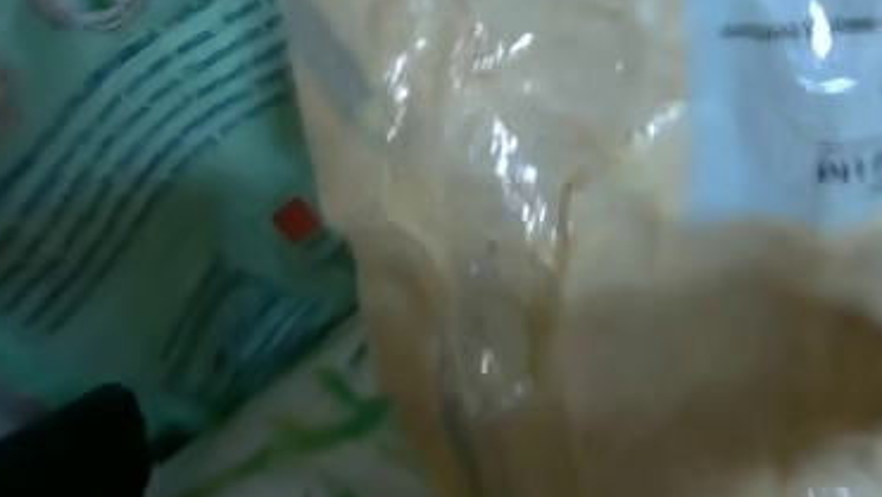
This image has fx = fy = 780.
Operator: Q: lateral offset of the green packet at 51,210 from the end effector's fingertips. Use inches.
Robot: left by 2.2 inches
